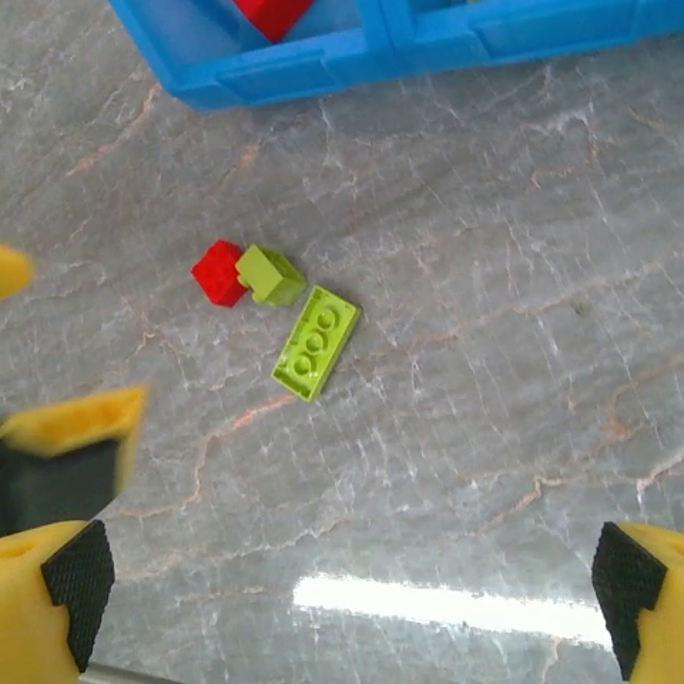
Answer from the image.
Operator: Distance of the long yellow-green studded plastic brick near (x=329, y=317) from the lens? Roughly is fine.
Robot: From the lens, the long yellow-green studded plastic brick near (x=329, y=317) is about 0.34 meters away.
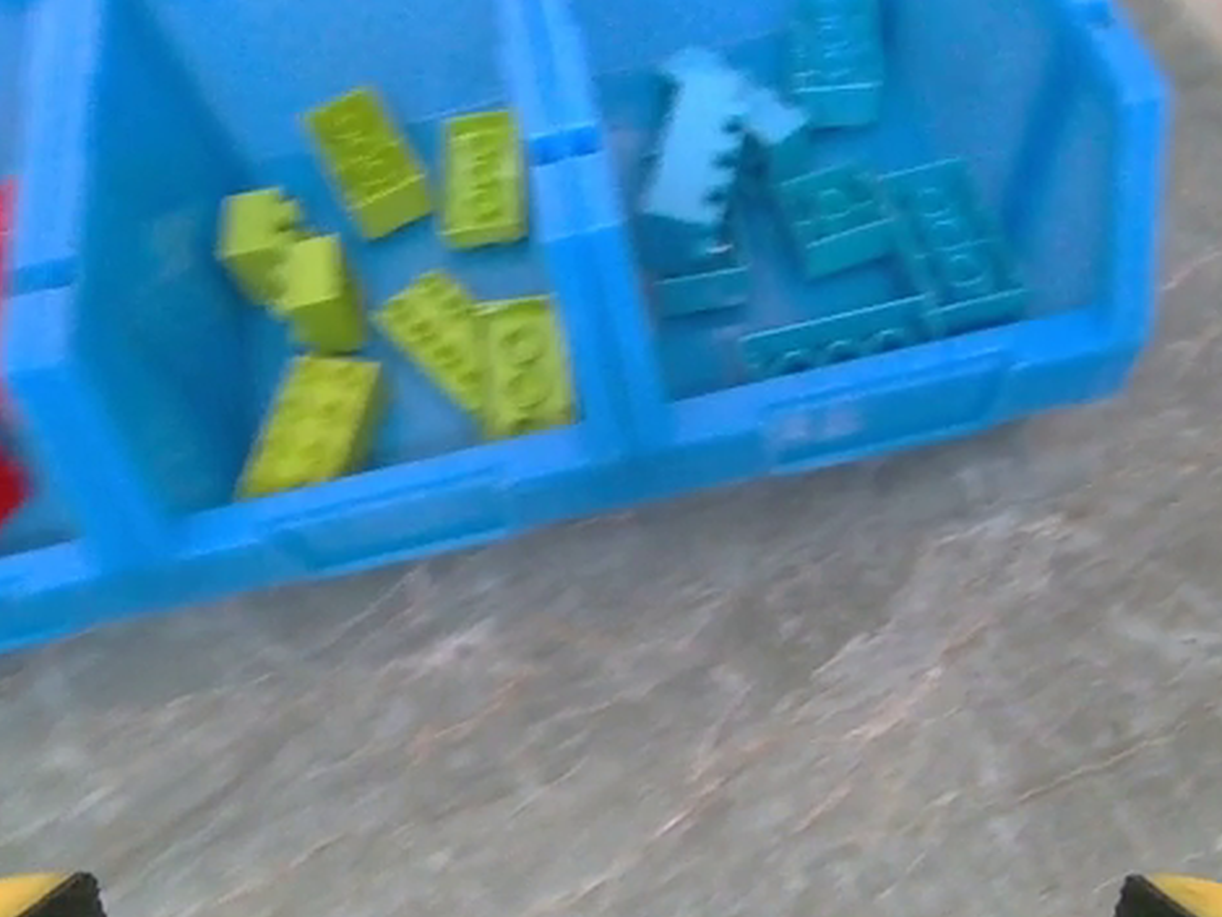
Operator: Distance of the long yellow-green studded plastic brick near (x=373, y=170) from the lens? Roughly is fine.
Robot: From the lens, the long yellow-green studded plastic brick near (x=373, y=170) is about 0.41 meters away.
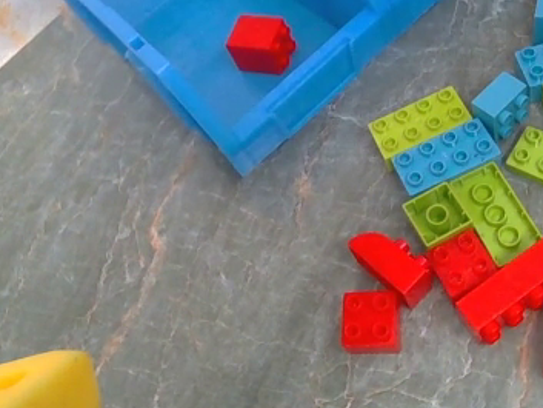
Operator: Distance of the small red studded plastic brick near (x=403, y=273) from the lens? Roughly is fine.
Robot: From the lens, the small red studded plastic brick near (x=403, y=273) is about 0.34 meters away.
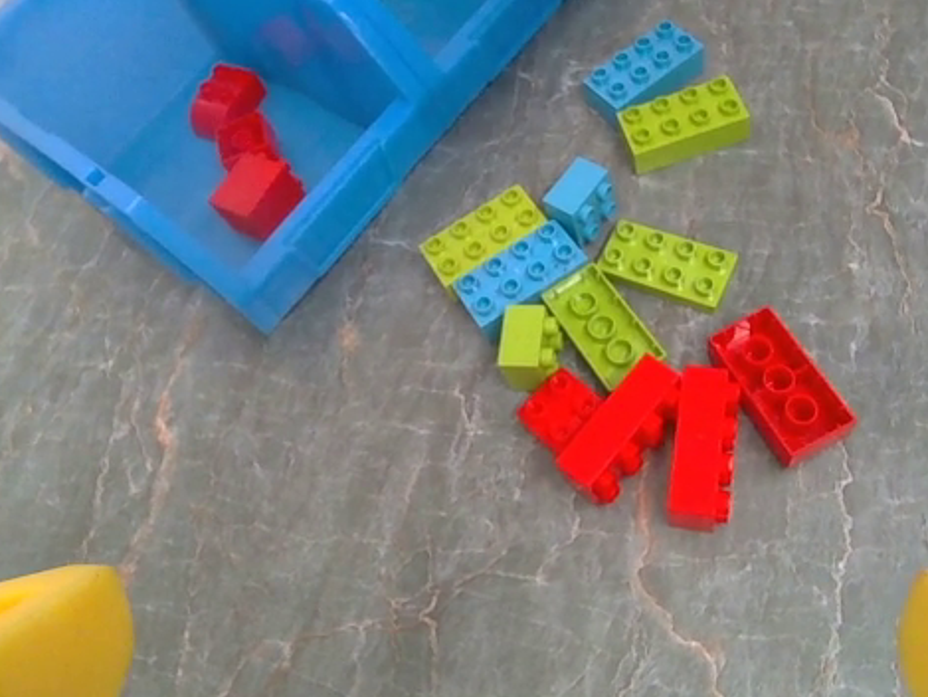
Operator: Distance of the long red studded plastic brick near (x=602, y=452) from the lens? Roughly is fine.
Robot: From the lens, the long red studded plastic brick near (x=602, y=452) is about 0.33 meters away.
